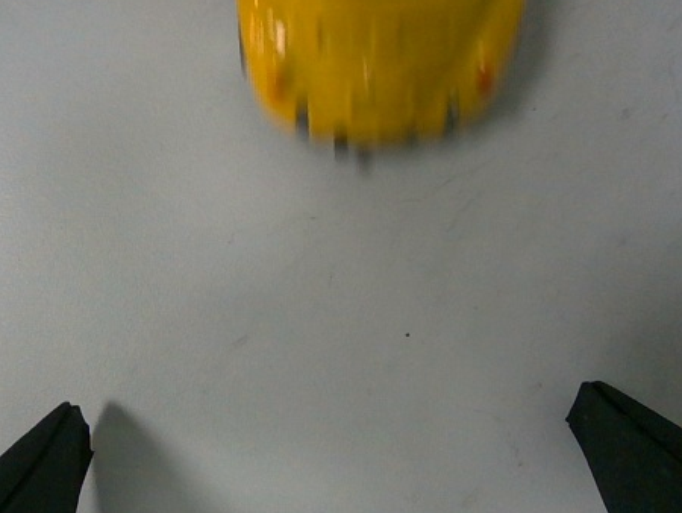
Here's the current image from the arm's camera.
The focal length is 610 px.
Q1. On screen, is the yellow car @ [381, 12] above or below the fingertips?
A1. The yellow car @ [381, 12] appears above the fingertips in the image.

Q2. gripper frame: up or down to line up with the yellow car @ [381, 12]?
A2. To aim directly at the yellow car @ [381, 12], the end effector must shift, in its own frame, up.

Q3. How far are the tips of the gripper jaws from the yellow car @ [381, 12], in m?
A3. The fingertips are 0.063 m from the yellow car @ [381, 12].

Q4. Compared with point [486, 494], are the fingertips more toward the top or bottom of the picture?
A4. The fingertips are closer to the top edge than point [486, 494].

